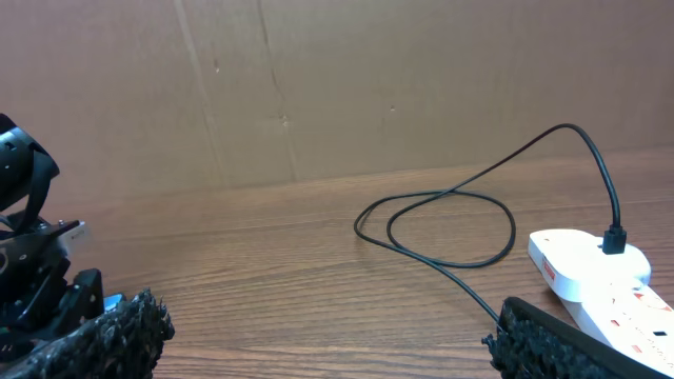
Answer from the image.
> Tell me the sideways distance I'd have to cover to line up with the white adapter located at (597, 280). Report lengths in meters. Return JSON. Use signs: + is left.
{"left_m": -0.207}
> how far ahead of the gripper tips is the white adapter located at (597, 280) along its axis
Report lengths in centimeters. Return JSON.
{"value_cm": 14.2}
